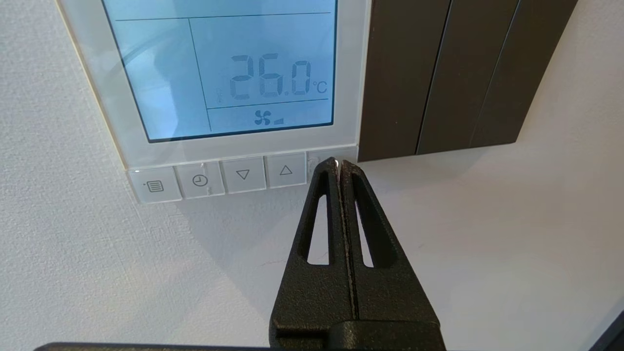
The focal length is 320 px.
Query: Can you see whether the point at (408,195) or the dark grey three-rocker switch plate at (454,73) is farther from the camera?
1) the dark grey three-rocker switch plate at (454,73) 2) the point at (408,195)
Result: 2)
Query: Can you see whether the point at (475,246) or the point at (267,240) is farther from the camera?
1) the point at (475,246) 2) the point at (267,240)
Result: 1)
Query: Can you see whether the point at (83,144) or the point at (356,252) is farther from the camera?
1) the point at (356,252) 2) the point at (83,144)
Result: 2)
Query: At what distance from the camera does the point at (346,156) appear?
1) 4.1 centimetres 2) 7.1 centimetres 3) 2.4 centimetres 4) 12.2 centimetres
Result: 4)
